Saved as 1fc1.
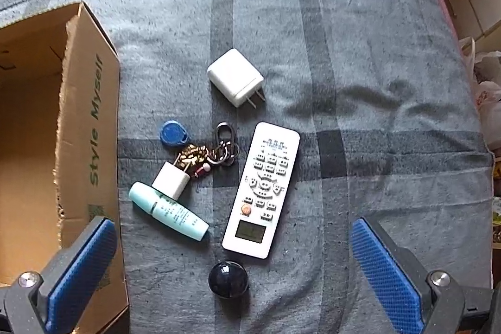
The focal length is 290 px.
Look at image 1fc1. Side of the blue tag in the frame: left.
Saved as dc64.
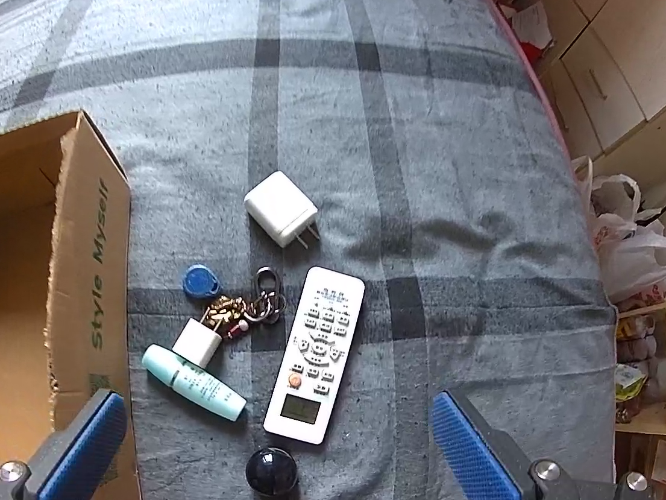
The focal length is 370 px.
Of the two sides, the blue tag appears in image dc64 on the left.
